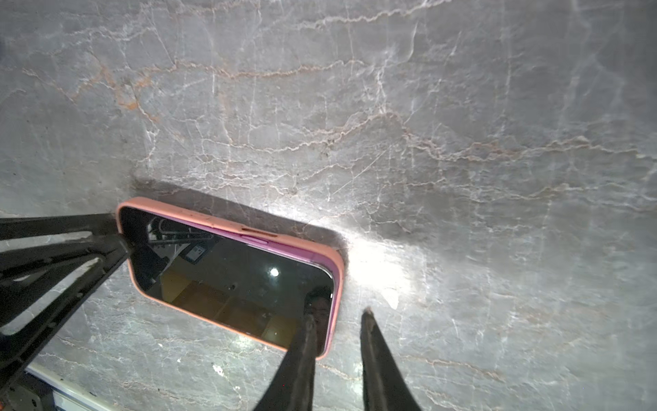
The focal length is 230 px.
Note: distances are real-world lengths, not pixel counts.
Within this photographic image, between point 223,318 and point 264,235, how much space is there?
72 millimetres

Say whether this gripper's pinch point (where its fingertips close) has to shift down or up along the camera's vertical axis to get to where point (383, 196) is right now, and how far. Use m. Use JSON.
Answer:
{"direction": "up", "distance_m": 0.051}

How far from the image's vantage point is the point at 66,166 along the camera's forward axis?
0.555 feet

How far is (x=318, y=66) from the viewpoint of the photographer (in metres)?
0.11

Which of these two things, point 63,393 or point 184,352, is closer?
point 184,352

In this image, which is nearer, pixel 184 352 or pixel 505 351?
pixel 505 351

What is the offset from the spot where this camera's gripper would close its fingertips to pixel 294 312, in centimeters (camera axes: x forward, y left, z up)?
(5.4, 2.6, -1.8)

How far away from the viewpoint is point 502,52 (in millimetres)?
97

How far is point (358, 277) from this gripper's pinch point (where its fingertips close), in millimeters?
46

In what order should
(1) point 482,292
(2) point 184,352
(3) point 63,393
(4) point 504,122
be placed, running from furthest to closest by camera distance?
1. (3) point 63,393
2. (2) point 184,352
3. (1) point 482,292
4. (4) point 504,122

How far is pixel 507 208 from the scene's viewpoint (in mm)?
112

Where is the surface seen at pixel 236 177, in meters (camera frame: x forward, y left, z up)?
(0.140, 0.061, 0.011)

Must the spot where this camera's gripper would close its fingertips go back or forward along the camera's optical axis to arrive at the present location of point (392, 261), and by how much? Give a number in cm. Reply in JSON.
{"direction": "forward", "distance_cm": 3.7}

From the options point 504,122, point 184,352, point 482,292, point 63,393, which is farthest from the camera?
point 63,393

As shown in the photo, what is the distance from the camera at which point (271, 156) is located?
132 mm

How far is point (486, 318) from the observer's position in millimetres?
127

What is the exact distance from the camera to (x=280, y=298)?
147mm

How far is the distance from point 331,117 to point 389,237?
6.7 cm

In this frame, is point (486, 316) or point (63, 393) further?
point (63, 393)

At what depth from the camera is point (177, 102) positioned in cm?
13.6

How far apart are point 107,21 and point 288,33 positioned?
0.11m

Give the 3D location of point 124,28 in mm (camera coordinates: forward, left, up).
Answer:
(132, 122, 90)

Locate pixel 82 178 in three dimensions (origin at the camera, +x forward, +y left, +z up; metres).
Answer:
(0.168, 0.186, 0.013)

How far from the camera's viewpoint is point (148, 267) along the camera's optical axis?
0.16 metres

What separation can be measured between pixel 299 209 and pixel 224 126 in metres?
0.06

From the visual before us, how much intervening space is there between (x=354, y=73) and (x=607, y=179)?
4.71 inches

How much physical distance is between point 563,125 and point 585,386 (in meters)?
0.13
